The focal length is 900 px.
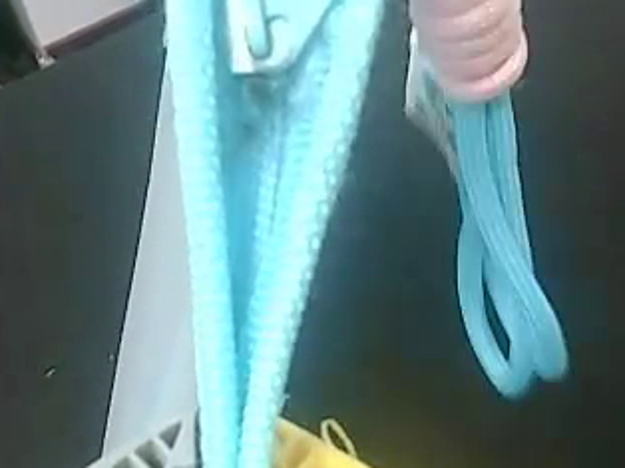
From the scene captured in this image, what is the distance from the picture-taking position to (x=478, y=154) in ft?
0.557

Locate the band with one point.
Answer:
(255, 259)

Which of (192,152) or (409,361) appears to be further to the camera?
(409,361)

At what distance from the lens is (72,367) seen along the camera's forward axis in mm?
320

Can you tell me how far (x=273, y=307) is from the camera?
0.418 ft

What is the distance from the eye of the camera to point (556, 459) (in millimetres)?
266

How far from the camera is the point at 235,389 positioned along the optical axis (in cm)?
12.5

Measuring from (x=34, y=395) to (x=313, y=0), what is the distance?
0.742 ft

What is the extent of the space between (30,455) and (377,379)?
118mm

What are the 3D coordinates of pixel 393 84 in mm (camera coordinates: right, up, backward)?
(35, 65, -396)

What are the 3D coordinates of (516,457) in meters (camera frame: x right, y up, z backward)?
(0.061, -0.067, -0.269)

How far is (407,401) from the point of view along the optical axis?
288 mm

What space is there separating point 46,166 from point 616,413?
258 mm

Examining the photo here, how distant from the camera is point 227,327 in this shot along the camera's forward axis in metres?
0.125

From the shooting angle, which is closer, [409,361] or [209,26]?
[209,26]

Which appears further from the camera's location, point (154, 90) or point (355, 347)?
point (154, 90)

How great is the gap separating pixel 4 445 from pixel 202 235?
21.1 cm

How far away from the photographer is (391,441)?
0.280 m

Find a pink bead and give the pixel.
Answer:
(466, 10)
